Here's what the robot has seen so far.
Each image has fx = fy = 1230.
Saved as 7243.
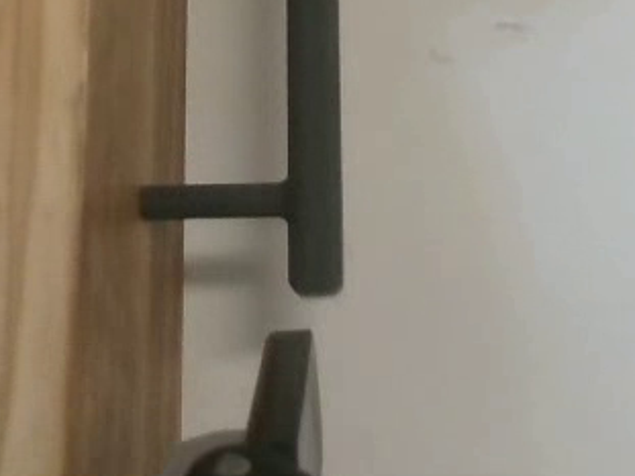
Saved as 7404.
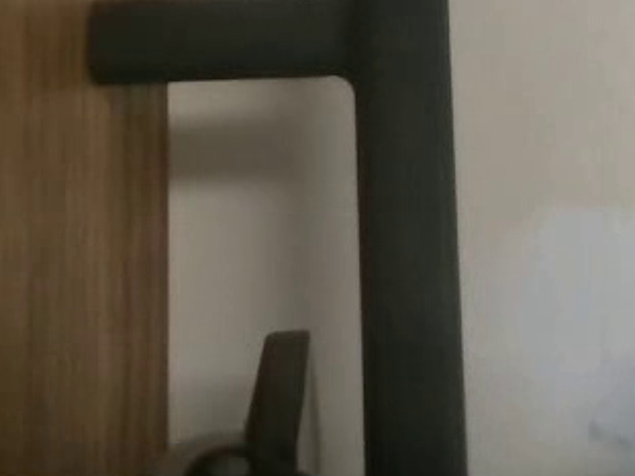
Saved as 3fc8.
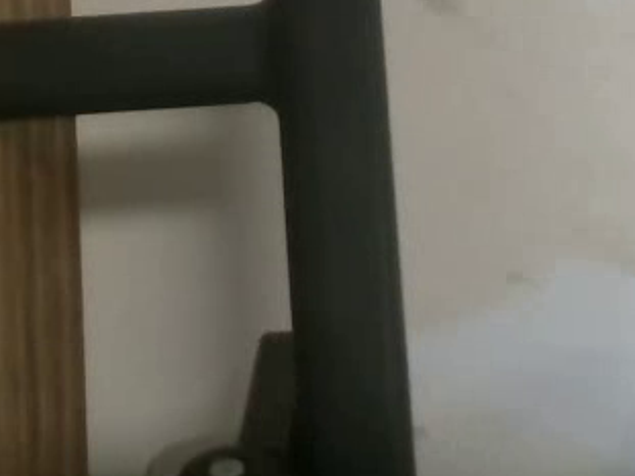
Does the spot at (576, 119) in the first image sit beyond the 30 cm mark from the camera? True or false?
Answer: true
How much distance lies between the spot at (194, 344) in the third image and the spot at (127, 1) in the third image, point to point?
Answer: ~6.7 cm
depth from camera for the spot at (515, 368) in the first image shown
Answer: ~39.2 cm
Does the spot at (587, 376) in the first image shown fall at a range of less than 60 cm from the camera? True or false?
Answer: true
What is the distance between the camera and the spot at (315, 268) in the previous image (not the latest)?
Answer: ~25.2 cm
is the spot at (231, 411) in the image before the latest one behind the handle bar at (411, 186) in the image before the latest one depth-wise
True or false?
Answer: true
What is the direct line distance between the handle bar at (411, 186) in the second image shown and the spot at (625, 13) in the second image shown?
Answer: ~9.2 cm
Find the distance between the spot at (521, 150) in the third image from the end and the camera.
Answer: ~40.2 cm
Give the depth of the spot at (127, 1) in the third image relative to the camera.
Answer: ~23.6 cm
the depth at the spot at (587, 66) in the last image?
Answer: ~22.8 cm
